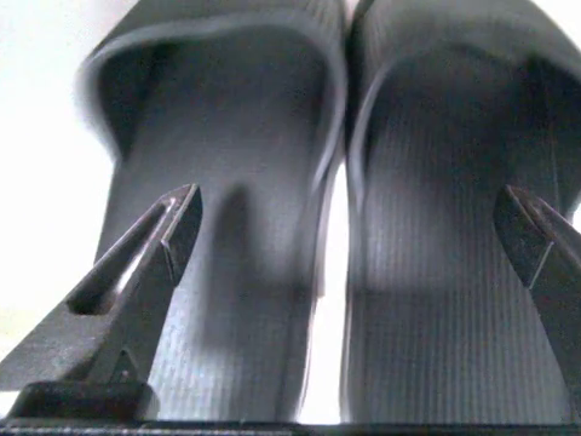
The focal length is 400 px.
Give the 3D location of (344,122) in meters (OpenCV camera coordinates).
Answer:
(0.022, -0.039, 0.159)

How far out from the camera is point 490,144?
0.151 meters

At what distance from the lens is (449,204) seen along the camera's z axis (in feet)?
0.473

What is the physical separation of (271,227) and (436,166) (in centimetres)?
6.7

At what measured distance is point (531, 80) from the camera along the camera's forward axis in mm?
153

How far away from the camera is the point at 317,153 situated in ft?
0.522

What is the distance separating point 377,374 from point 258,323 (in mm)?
44

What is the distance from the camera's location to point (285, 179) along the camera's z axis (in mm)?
157

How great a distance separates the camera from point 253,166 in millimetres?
160

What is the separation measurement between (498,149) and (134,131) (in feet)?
0.486

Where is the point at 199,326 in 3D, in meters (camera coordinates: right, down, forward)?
(-0.031, 0.037, 0.140)

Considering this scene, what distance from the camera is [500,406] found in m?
0.122

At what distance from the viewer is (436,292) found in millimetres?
135
